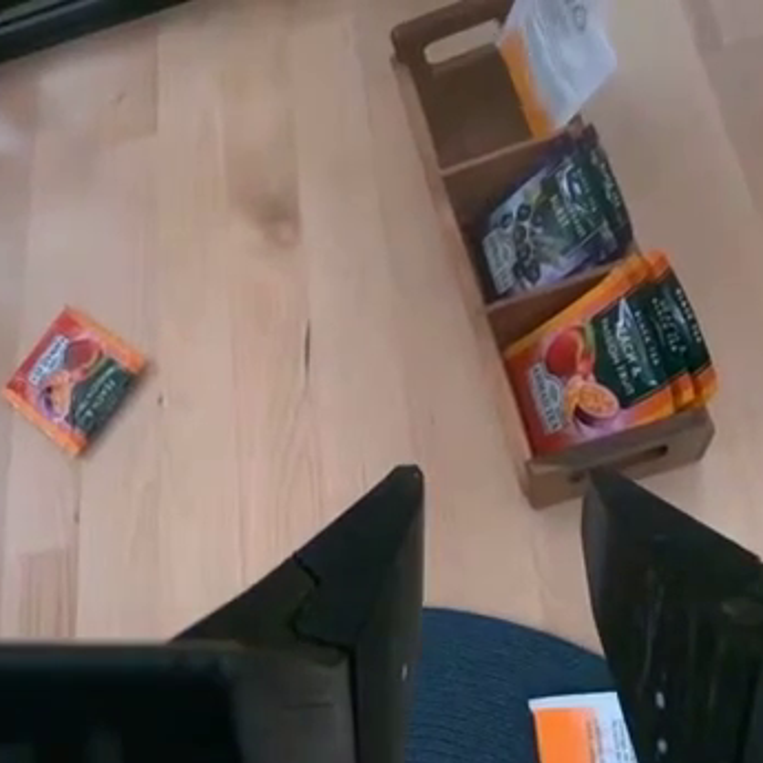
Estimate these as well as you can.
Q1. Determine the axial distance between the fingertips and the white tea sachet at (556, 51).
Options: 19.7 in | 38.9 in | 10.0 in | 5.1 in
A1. 10.0 in

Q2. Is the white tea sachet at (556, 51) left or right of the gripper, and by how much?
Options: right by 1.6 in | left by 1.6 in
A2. right by 1.6 in

